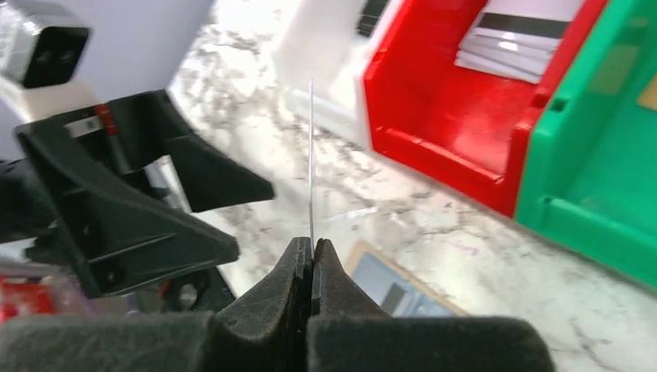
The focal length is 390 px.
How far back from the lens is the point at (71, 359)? approximately 1.2 inches
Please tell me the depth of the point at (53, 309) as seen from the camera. approximately 27.8 inches
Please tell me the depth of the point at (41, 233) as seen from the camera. approximately 10.1 inches
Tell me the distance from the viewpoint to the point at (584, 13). approximately 7.5 inches
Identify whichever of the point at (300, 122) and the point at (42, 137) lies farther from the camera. the point at (300, 122)
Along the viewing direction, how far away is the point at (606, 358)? approximately 8.3 inches
